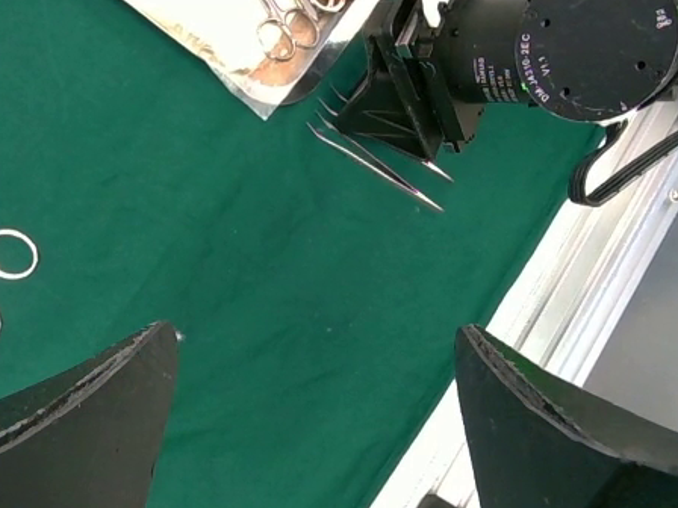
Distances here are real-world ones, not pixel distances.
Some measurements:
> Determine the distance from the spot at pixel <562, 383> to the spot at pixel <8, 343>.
About 338 mm.
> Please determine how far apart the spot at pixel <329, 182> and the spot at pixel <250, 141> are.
About 60 mm.
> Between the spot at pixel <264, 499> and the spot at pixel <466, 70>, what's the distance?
About 298 mm.
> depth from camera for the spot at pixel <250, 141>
About 394 mm.
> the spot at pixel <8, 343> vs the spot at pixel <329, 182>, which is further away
The spot at pixel <329, 182>.
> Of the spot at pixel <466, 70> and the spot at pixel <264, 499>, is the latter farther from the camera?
Yes.
